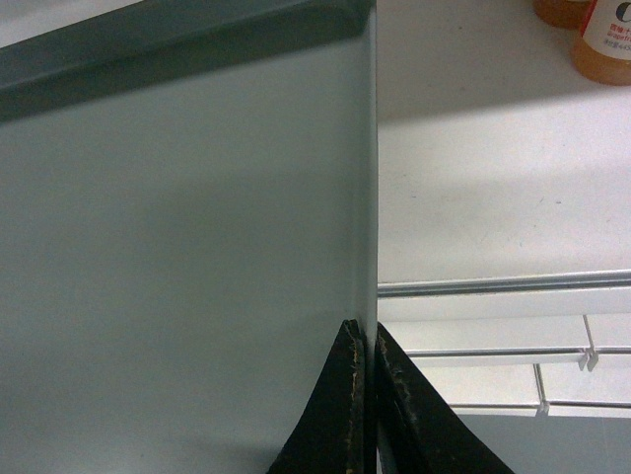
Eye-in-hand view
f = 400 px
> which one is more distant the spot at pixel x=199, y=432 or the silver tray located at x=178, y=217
silver tray located at x=178, y=217
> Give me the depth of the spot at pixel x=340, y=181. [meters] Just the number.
0.126
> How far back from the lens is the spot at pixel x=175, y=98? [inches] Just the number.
6.8
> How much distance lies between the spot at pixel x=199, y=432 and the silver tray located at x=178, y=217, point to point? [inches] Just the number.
2.9
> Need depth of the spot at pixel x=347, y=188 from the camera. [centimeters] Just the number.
12.4
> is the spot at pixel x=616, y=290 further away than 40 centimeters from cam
No
